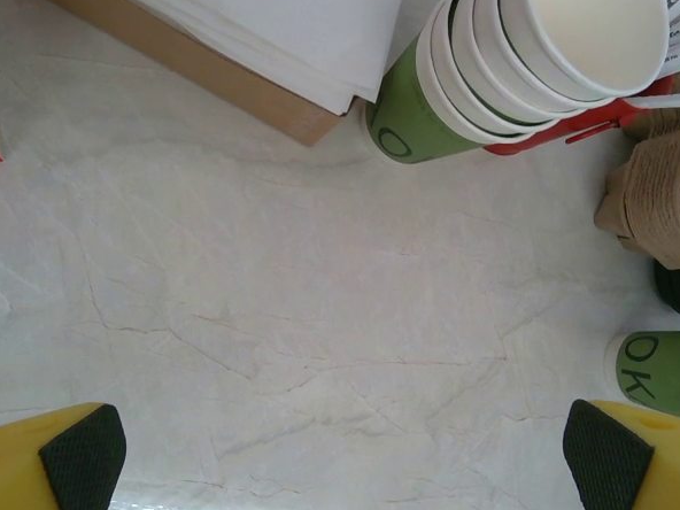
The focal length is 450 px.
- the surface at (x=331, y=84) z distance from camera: 10.2 inches
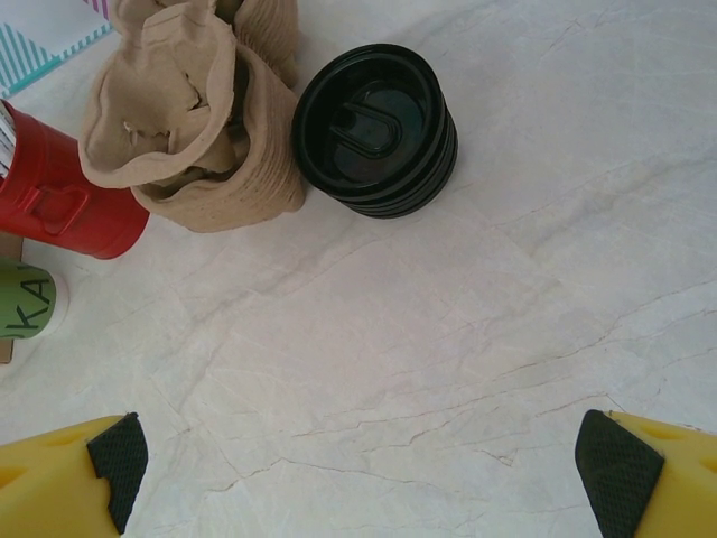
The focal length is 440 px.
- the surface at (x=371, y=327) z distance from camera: 11.5 inches
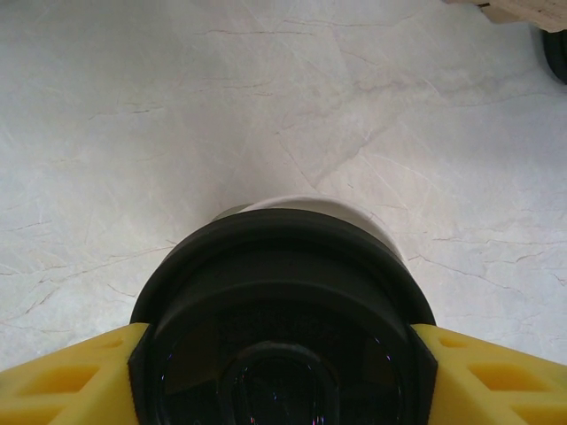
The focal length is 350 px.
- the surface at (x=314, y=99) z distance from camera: 8.7 inches
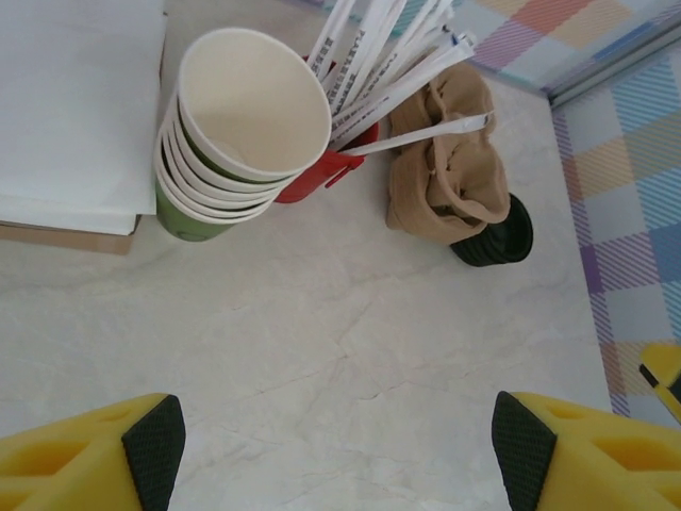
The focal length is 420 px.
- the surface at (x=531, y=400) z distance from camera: 3.3 inches
